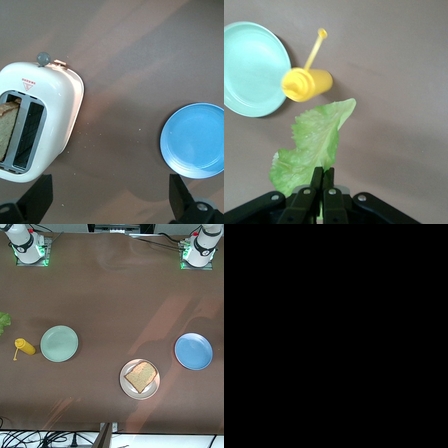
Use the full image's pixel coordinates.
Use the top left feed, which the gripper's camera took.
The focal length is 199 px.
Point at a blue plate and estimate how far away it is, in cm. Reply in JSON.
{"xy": [199, 139], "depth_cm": 51.9}
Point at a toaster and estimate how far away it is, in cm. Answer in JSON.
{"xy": [56, 101], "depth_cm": 34.5}
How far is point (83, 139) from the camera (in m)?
0.526
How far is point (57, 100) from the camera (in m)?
0.346
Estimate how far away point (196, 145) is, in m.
0.521
